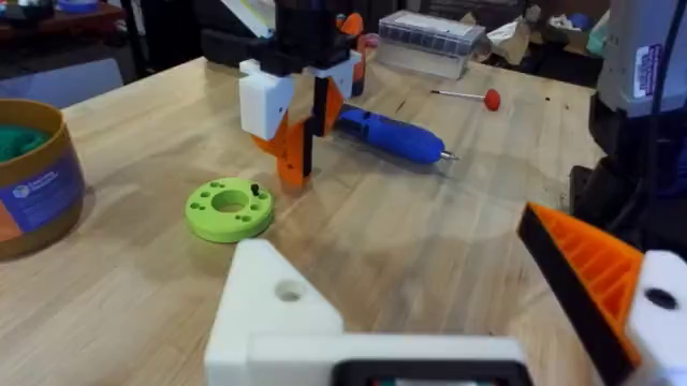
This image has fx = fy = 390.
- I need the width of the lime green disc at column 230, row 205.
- 8.6 centimeters
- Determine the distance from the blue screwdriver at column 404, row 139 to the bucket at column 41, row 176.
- 39.0 centimeters
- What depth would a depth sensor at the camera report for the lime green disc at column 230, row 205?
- 43.1 centimeters
